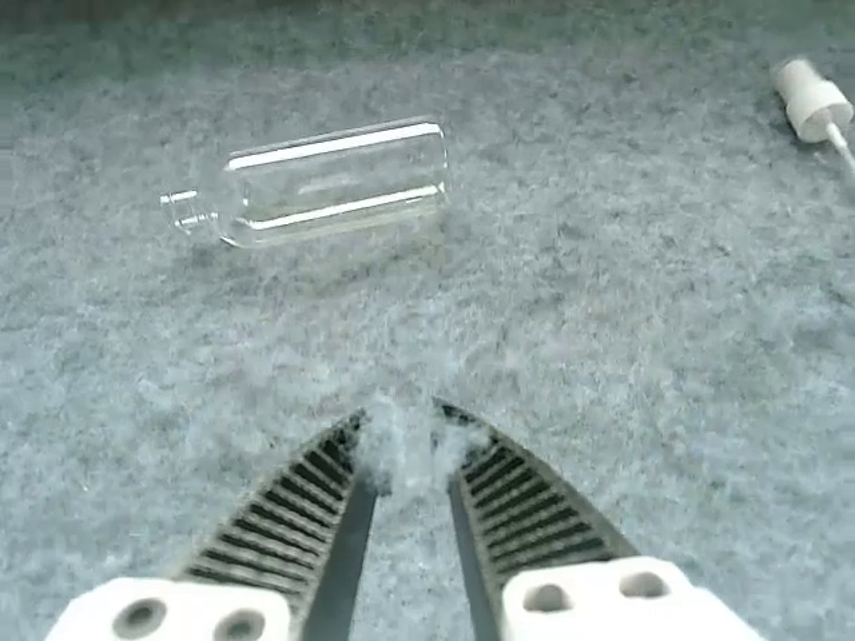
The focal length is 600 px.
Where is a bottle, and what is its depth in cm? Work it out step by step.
Position in the image: (369, 176)
Opposite edges: (169, 213), (446, 162)
Size in pixels = sqrt((446 - 169)^2 + (213 - 162)^2) = 282 px
True size ≈ 12.5 cm
Distance from the camera = focal length * true size / size in pixels = 600 * 12.5 / 282 = 26.6 cm
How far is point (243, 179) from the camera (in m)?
0.275
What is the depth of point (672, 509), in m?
0.202
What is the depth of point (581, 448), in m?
0.213
